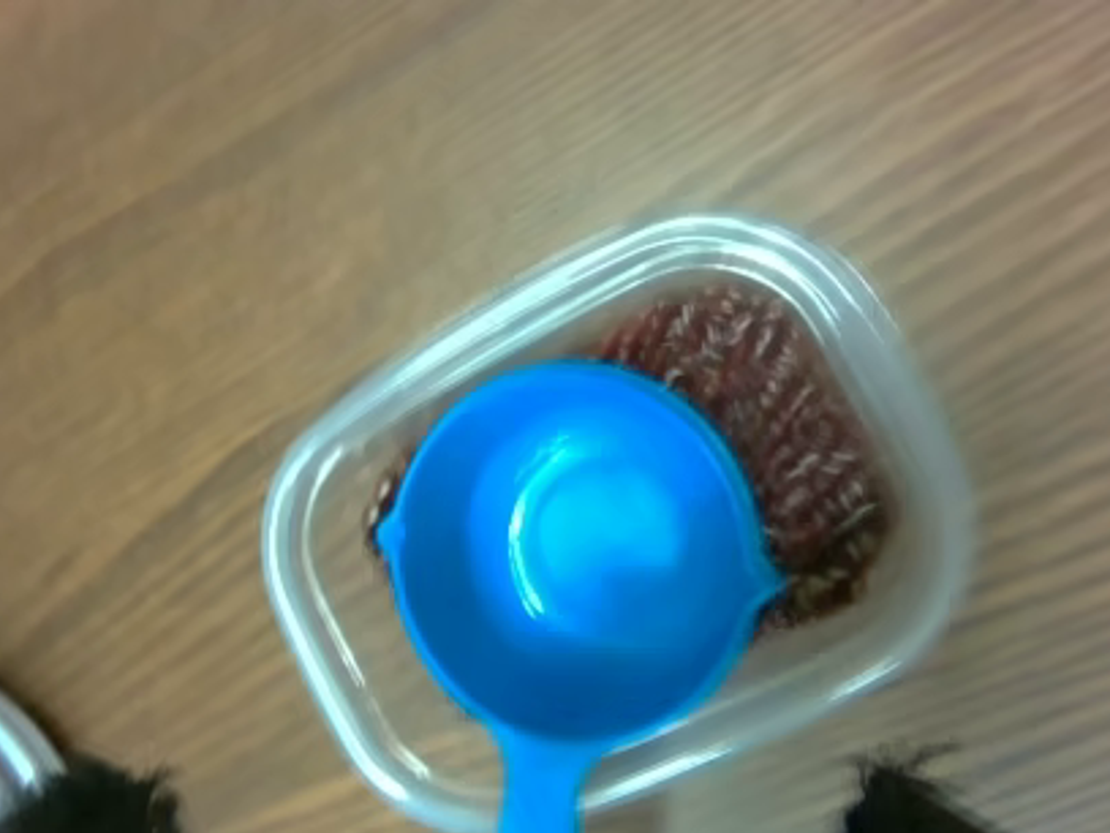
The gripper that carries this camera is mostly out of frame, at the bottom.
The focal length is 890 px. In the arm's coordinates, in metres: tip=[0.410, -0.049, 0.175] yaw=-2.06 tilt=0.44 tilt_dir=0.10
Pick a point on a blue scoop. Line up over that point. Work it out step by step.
Blue scoop: at (572, 529)
Where the gripper would land: (640, 591)
Offset right in the picture ~ -0.019 m
Offset up in the picture ~ 0.014 m
Picture right, in the arm's axes = (cos(yaw), sin(yaw)) = (cos(-2.06), sin(-2.06)) = (-0.470, -0.883)
Picture up, in the arm's axes = (-sin(yaw), cos(yaw)) = (0.883, -0.470)
Move = offset right * picture right + offset up * picture up = -0.019 * (-0.470, -0.883) + 0.014 * (0.883, -0.470) = (0.021, 0.010) m
Target = tip + move = (0.410, -0.049) + (0.021, 0.010) = (0.431, -0.039) m
Distance to move = sqrt(0.021**2 + 0.010**2) = 0.023 m
Lined up to begin with (within 0.02 m)? 0.023 >= 0.02, so no
